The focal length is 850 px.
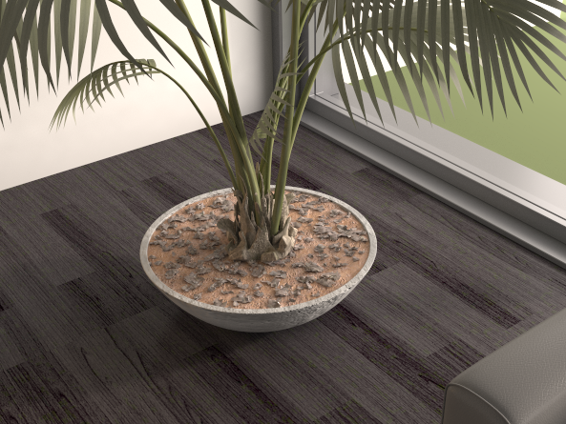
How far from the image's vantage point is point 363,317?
7.39ft

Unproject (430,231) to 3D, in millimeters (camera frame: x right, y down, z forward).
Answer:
(462, 60, 2621)

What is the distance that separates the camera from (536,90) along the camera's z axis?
11.7ft

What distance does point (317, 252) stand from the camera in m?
2.21

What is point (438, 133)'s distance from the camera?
125 inches

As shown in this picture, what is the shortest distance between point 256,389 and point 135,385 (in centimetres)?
29

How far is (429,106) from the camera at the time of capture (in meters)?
3.44

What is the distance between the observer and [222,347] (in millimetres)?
2162

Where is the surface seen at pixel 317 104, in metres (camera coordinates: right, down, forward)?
(0.14, -0.42, 3.32)

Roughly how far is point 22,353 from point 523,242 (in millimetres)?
1459

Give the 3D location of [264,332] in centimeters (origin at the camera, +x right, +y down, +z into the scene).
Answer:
(-5, 32, 221)

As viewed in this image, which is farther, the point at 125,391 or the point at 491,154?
the point at 491,154

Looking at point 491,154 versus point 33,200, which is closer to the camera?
point 33,200

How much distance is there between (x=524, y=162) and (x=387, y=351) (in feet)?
3.88

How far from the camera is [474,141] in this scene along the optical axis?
3158 millimetres

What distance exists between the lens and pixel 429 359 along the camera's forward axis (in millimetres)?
2100

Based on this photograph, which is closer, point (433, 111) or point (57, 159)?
point (57, 159)

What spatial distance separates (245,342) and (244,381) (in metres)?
0.15

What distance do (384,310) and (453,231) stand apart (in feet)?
1.56

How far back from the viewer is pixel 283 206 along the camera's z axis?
85.9 inches

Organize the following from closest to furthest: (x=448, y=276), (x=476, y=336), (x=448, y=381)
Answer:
(x=448, y=381) < (x=476, y=336) < (x=448, y=276)

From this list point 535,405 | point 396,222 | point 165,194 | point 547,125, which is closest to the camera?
point 535,405

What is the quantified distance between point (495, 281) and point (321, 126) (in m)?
1.11
